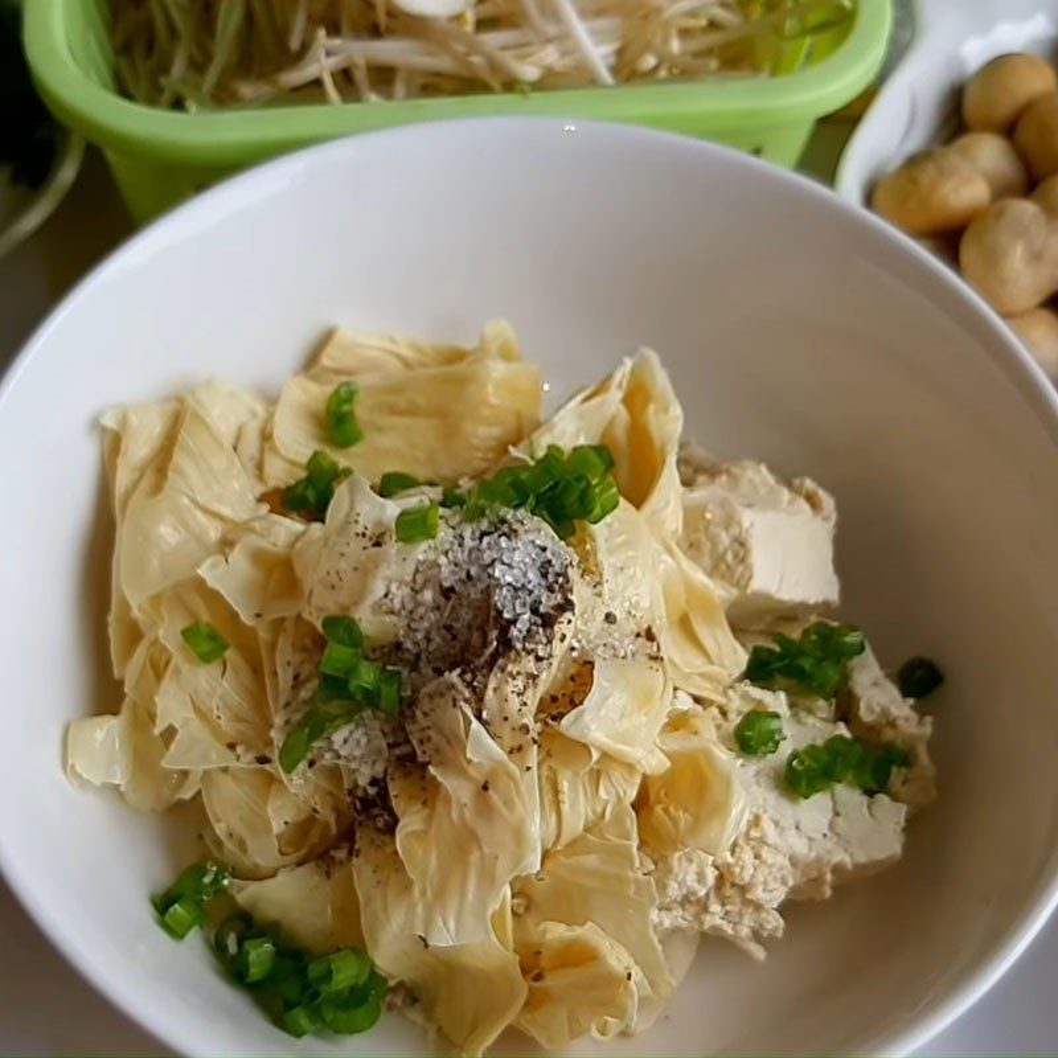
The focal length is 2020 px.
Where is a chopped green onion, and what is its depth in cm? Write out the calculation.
Pixel: (553, 488)
Opposite edges: (468, 497), (615, 480)
Apparent span = √((615 - 468)² + (497 - 480)²) = 148 px
Physical span ≈ 2.7 cm
Distance = focal length · physical span / apparent span = 2020 · 2.7 / 148 = 36.9 cm
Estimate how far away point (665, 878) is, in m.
0.36
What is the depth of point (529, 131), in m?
0.40
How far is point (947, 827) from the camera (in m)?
0.38
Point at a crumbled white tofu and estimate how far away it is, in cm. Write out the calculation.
Pixel: (775, 837)
Opposite edges: (698, 930), (847, 729)
Apparent span = √((847 - 698)² + (930 - 729)²) = 250 px
Physical span ≈ 4.6 cm
Distance = focal length · physical span / apparent span = 2020 · 4.6 / 250 = 37.2 cm
